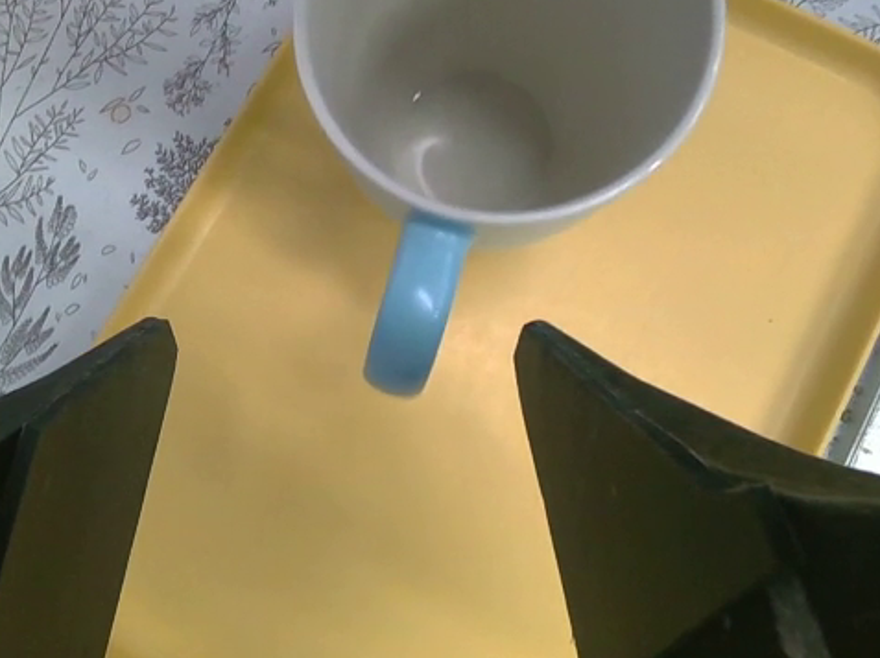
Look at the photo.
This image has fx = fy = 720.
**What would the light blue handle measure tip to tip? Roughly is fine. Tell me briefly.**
close to 4 centimetres

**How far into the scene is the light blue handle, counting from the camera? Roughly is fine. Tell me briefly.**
I'd say 14 centimetres.

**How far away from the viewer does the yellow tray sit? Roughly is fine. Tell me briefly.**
I'd estimate 24 centimetres.

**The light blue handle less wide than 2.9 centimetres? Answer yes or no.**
Yes

